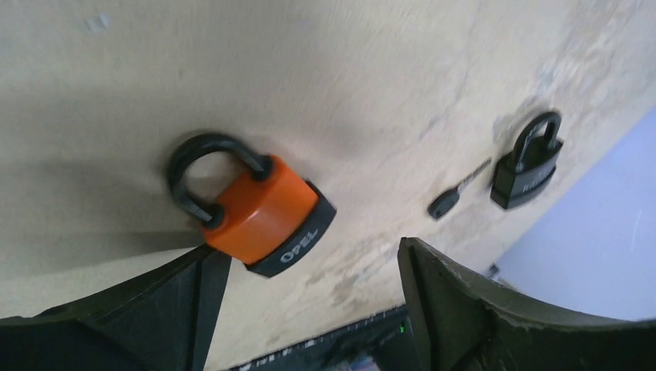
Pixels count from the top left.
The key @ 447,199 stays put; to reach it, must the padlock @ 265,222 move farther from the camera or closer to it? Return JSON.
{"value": "farther"}
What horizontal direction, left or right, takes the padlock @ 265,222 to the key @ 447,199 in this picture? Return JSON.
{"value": "right"}
